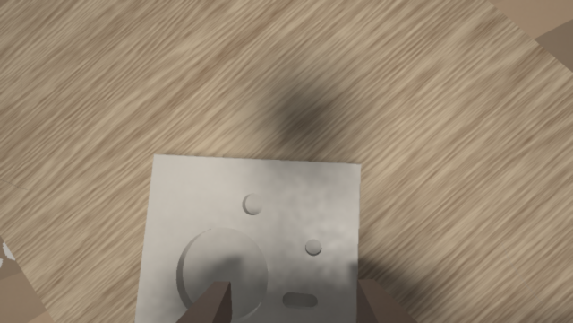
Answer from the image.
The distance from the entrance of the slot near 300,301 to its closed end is 0.004 meters.
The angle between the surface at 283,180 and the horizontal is 0°.
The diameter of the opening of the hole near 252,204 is 0.011 meters.
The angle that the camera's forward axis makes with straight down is 9°.
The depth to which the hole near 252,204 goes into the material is 0.007 meters.
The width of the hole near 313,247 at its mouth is 0.008 meters.
